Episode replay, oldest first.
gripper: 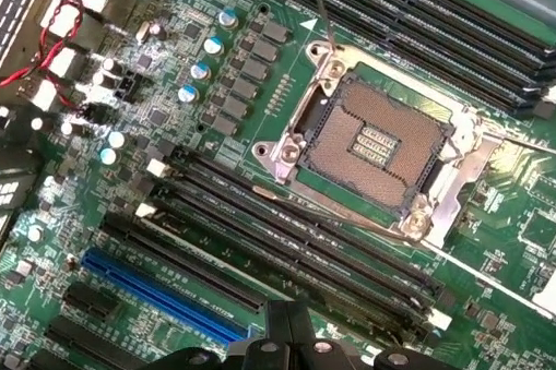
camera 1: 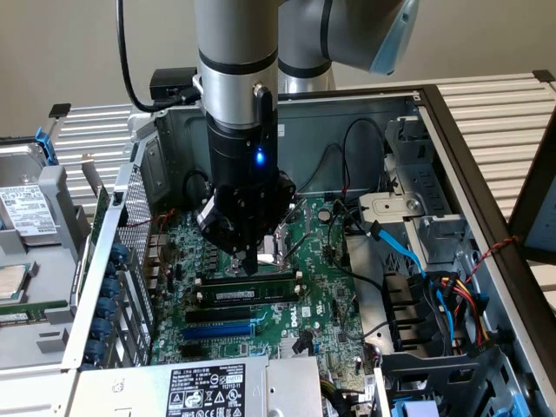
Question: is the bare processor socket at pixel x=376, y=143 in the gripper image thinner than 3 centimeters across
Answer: no

